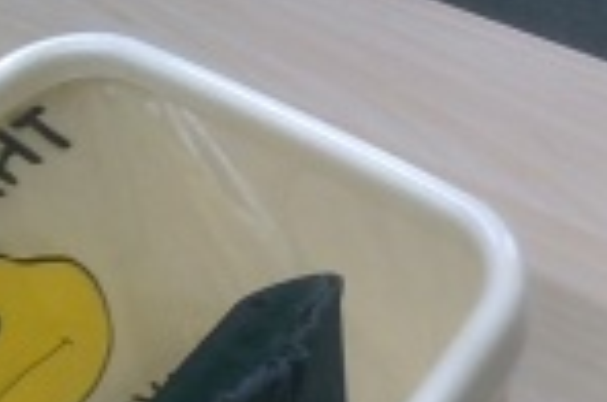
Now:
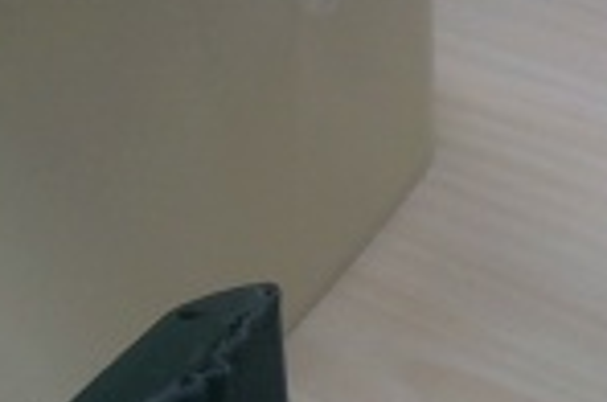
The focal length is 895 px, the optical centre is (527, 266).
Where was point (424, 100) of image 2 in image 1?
out of view
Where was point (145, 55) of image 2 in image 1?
out of view
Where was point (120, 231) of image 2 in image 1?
out of view
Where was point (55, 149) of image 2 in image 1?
out of view
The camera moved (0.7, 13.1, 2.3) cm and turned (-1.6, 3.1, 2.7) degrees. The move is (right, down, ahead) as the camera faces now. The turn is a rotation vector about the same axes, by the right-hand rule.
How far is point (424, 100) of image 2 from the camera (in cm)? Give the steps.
Match in image 1: out of view, so can't triangulate
Depth ≈ 24.9 cm
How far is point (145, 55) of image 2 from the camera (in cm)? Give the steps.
Match in image 1: out of view, so can't triangulate
Depth ≈ 14.7 cm
